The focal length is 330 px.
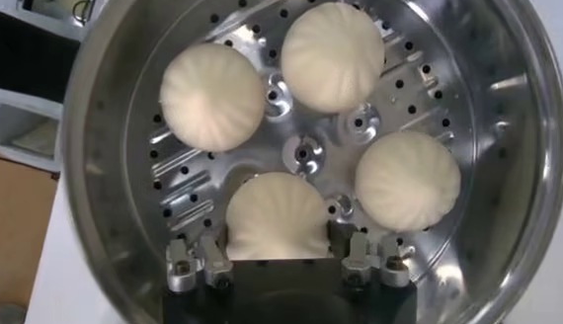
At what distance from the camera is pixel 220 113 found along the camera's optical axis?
213mm

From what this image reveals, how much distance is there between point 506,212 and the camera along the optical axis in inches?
8.44

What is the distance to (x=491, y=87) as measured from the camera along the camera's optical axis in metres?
0.223

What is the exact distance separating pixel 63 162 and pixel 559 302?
1.913 feet

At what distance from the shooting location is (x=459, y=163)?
0.249m

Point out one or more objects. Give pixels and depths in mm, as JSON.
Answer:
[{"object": "steamer", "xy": [102, 170], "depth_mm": 218}]

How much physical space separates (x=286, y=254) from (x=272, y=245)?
0.012 m

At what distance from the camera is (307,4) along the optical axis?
25.3cm

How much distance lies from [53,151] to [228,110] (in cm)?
95.8

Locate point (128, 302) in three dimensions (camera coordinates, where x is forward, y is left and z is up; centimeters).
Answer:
(19.3, 9.3, -8.5)

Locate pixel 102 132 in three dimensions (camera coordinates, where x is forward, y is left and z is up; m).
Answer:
(0.214, 0.121, 0.020)

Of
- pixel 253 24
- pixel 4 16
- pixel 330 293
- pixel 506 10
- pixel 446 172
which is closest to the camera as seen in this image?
pixel 330 293

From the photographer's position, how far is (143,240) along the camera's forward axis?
245 millimetres

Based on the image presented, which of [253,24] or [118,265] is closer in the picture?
[118,265]

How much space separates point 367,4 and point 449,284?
0.214 metres

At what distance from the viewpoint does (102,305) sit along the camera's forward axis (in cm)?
41.2

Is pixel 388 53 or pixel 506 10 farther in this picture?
pixel 388 53

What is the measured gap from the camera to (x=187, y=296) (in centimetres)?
13.8
